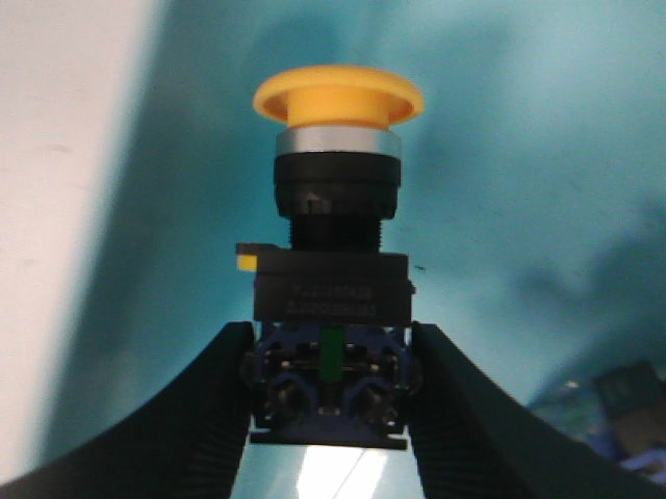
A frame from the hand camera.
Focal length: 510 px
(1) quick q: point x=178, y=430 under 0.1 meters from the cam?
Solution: Yes.
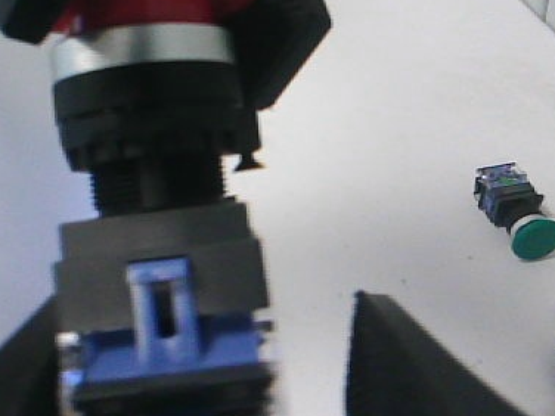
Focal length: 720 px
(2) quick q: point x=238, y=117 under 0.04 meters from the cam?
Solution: No.
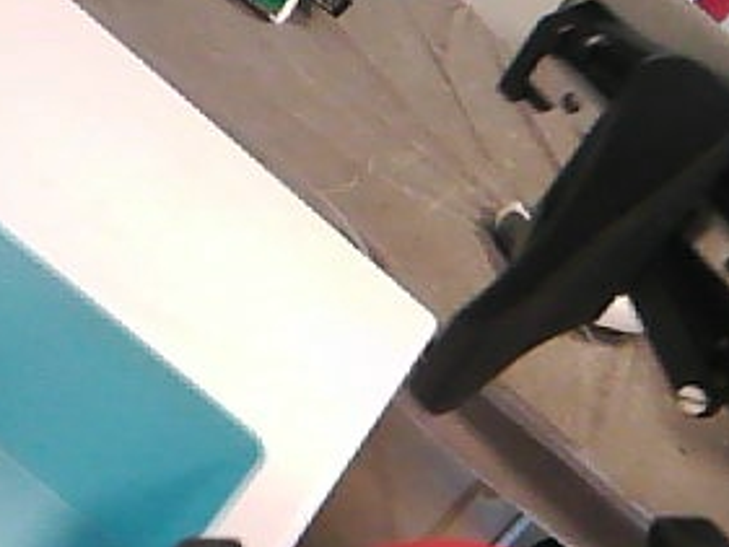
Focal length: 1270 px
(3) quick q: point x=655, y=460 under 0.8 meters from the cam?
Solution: No.
